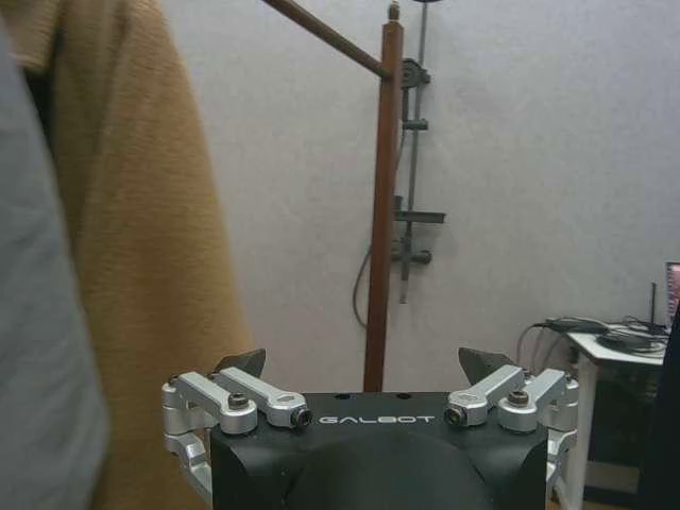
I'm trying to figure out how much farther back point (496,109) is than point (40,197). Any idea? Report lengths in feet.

4.9 feet behind.

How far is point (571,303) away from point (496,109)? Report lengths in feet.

Approximately 2.7 feet.

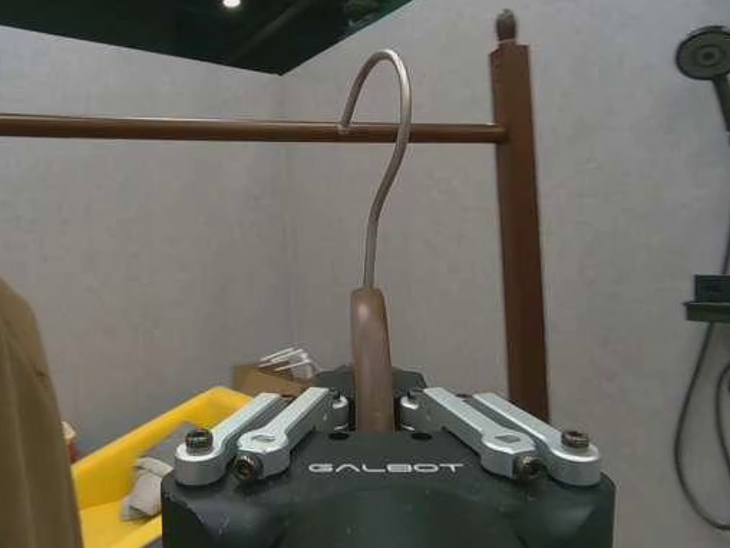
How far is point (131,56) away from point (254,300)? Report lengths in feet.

Approximately 4.0 feet.

